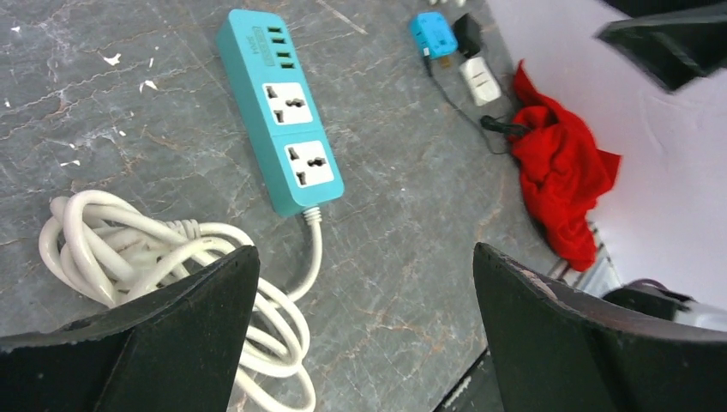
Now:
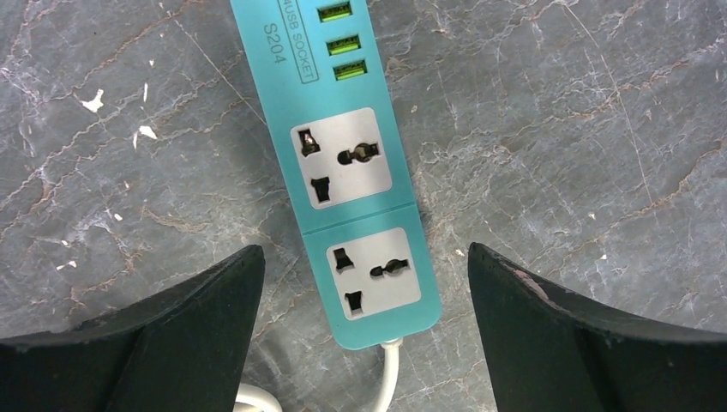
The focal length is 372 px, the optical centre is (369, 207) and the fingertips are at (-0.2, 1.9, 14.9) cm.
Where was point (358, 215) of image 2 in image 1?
[299, 131]
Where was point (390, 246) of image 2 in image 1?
[315, 149]
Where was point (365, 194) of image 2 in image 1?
[301, 122]
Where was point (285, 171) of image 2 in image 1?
[248, 115]
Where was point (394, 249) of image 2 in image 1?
[318, 151]
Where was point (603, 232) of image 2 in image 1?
[399, 176]
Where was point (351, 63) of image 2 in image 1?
[287, 63]
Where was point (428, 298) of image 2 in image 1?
[337, 179]
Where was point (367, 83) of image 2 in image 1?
[296, 72]
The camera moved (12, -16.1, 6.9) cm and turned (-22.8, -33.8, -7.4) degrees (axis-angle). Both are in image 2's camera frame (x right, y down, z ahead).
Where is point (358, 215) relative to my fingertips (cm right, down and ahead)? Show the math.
In image 1: (299, 131)
Lens distortion: small
With the camera's turn undone = (299, 131) rotated by (22.8, 33.8, 7.4) degrees = (567, -62)
Shift in y = -62 - 215 = -277 px
Pixels from centre = -62 - 207 = -269 px
Depth = (focal length * move down - pixels from centre * move ahead) / shift = (372 * (-16.1) - (-269) * 6.9) / (-277) = (-5989.2 - (-1856.1)) / (-277) = -4133.1 / (-277) = 14.9 cm
Right of the camera = (x - centre x) * depth / focal length = (358 - 369) * 14.9 / 372 = -0.4 cm
Down from the camera = (y - centre y) * depth / focal length = (215 - 207) * 14.9 / 372 = 0.3 cm
From the fingertips = (right, down, depth) - fingertips = (-0.4, 0.3, 14.9) - (-0.2, 1.9, 14.9) = (-0.2, -1.6, 0.0) cm
Between the fingers? maybe
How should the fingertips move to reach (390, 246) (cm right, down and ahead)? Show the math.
In image 1: (315, 149)
Lens distortion: small
With the camera's turn undone = (315, 149) rotated by (22.8, 33.8, 7.4) degrees = (584, -36)
Shift in y = -36 - 246 = -282 px
Pixels from centre = -36 - 207 = -243 px
Depth = (focal length * move down - pixels from centre * move ahead) / shift = (372 * (-16.1) - (-243) * 6.9) / (-282) = (-5989.2 - (-1676.7)) / (-282) = -4312.5 / (-282) = 15.3 cm
Right of the camera = (x - centre x) * depth / focal length = (390 - 369) * 15.3 / 372 = 0.9 cm
Down from the camera = (y - centre y) * depth / focal length = (246 - 207) * 15.3 / 372 = 1.6 cm
From the fingertips = (right, down, depth) - fingertips = (0.9, 1.6, 15.3) - (-0.2, 1.9, 14.9) = (1.1, -0.3, 0.4) cm
Between the fingers? yes
